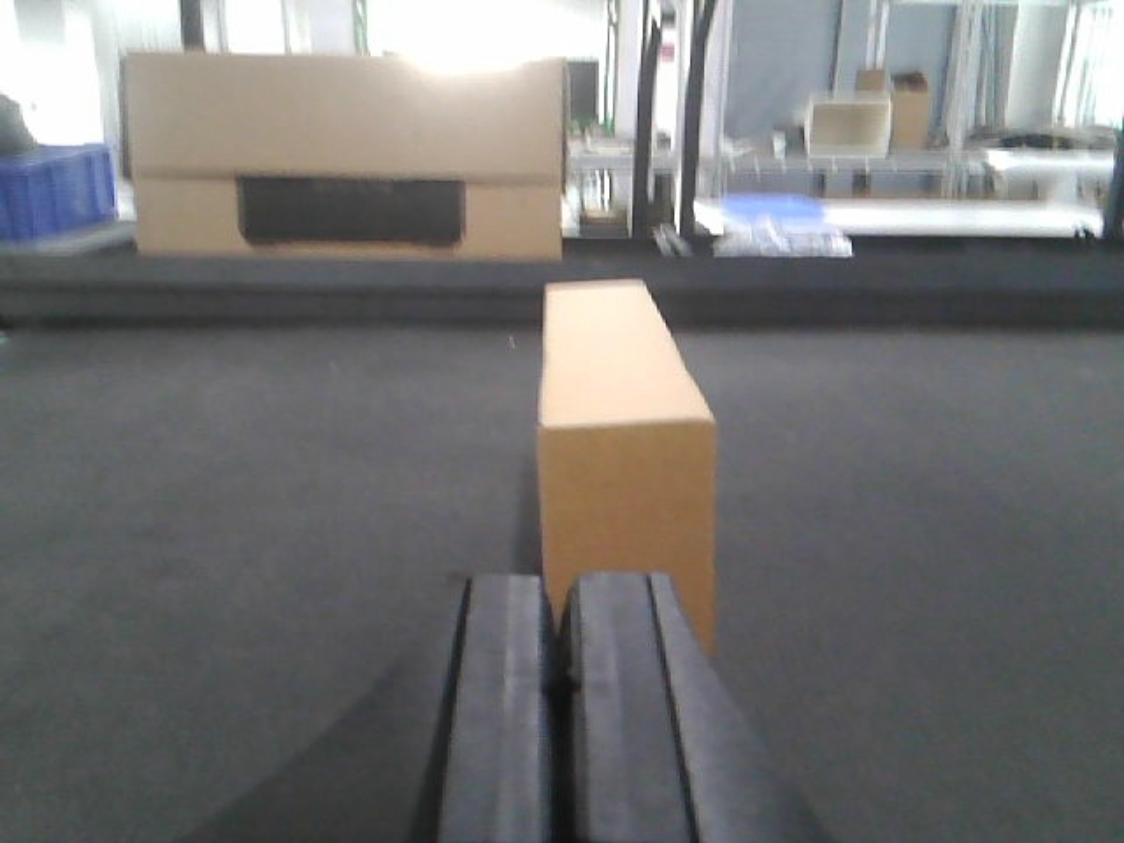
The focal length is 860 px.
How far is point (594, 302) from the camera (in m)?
0.463
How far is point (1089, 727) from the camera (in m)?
0.360
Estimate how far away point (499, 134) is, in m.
0.957
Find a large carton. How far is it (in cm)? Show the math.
Pixel: (626, 422)
Edge pixels: (540, 465), (715, 465)
Apparent span = 715 - 540 = 175 px
True span: about 5.8 cm
Depth = focal length * true span / apparent span = 860 * 5.8 / 175 = 28.5 cm
